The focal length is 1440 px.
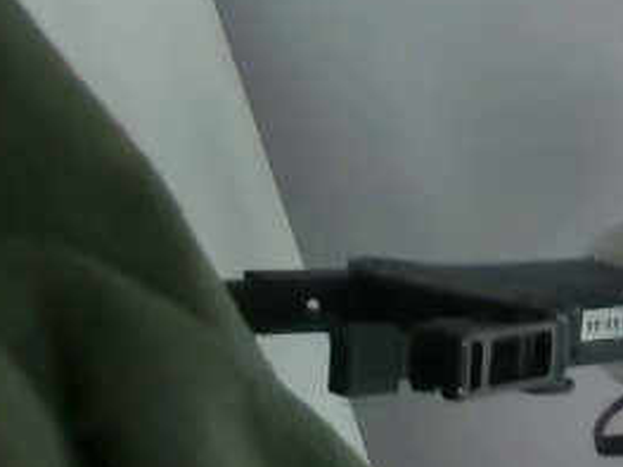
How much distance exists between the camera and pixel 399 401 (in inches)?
32.46

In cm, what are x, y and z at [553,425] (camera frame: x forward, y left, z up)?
(80.3, -12.8, -10.3)

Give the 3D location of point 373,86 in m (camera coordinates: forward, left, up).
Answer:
(0.776, -0.033, 0.079)

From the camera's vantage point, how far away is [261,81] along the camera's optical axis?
789mm

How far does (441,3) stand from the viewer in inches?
29.66

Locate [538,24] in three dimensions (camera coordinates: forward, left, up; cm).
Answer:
(74.4, -11.3, 10.5)

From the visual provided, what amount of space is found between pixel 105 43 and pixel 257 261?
0.490ft

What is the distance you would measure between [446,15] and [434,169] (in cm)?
8.3

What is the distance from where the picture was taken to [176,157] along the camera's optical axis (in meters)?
0.663

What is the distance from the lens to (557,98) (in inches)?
29.60

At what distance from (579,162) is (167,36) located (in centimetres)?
22.3

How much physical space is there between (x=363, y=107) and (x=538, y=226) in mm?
110

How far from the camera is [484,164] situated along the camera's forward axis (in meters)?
0.772

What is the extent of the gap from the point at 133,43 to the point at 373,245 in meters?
0.210

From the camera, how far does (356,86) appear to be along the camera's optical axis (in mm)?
778

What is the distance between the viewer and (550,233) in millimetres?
773

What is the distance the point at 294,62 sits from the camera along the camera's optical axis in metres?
0.784
